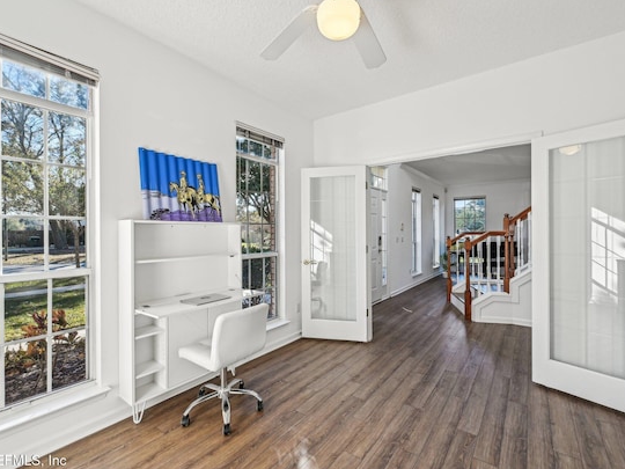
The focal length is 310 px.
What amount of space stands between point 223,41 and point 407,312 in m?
4.56

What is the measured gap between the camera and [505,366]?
3.09 meters

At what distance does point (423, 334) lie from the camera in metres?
4.09

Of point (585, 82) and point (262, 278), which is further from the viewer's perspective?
point (262, 278)

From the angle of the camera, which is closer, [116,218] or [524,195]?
[116,218]

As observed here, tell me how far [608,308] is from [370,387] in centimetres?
198

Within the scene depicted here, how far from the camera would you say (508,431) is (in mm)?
2075

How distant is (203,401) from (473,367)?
2548mm

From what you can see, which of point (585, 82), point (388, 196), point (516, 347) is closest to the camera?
point (585, 82)

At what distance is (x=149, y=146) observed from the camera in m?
2.46

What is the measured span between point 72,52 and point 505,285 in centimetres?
554

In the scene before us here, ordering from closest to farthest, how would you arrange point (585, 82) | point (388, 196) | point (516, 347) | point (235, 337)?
point (235, 337) < point (585, 82) < point (516, 347) < point (388, 196)

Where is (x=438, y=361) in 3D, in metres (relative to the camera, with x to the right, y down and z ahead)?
(1.30, 1.33, 3.21)

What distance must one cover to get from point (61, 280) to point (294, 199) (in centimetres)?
249

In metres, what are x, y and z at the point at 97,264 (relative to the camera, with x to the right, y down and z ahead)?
(-1.52, 0.21, 2.16)

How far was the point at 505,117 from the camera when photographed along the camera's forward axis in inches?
117

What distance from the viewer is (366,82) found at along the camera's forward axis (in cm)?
325

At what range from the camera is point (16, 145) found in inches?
74.2

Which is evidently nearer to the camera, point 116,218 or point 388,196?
point 116,218

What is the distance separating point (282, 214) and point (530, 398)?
2932 mm

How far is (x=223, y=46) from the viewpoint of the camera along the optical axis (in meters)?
2.58

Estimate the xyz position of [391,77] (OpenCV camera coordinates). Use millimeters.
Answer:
(801, -1594, 3139)

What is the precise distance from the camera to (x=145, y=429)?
2.12 meters
